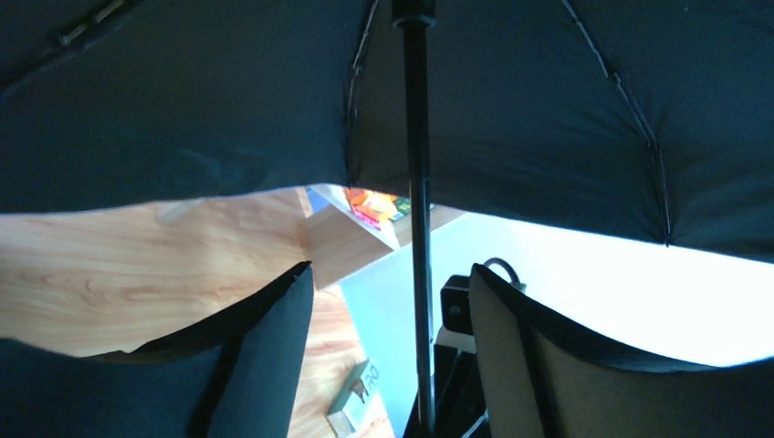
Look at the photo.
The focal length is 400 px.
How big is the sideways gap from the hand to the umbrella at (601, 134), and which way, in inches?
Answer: 7.1in to the right.
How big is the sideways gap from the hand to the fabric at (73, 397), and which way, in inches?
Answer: 1.3in to the left.
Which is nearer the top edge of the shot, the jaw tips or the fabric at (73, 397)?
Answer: The jaw tips.
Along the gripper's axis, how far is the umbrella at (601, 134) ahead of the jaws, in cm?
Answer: ~19.3cm.
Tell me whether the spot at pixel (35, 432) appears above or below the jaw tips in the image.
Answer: Below.
